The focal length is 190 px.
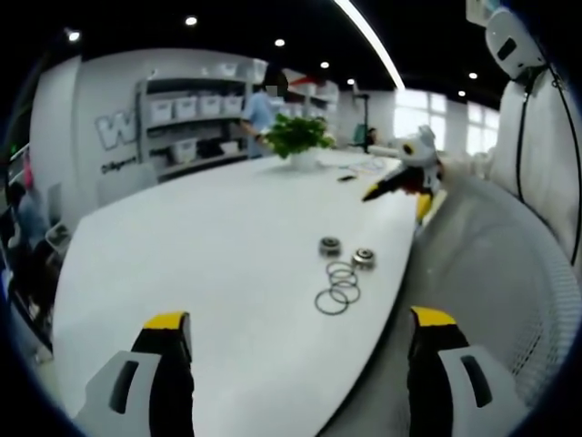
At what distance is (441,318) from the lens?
7.4cm

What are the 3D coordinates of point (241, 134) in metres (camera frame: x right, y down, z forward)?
(-0.916, -1.475, 2.895)

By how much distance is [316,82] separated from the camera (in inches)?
145.00

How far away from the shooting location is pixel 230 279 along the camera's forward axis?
0.916 ft

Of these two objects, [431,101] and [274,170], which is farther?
[431,101]

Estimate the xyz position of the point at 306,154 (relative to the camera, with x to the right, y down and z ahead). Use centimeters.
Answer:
(5.3, -35.1, 94.6)

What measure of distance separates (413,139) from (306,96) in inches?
143.42

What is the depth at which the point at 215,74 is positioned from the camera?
5.756ft

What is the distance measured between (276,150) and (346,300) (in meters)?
0.855

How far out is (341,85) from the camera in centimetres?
423.7

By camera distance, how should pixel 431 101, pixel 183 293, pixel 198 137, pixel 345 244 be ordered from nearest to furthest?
1. pixel 183 293
2. pixel 345 244
3. pixel 198 137
4. pixel 431 101

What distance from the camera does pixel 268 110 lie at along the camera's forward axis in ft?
5.310

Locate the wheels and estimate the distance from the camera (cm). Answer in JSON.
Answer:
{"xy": [365, 258], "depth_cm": 29.6}

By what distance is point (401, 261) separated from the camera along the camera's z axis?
12.21 inches

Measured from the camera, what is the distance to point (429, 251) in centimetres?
28.6

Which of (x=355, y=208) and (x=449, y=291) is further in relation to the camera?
(x=355, y=208)

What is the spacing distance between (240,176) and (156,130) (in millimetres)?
2050

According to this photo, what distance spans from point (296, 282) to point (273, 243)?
0.117 metres
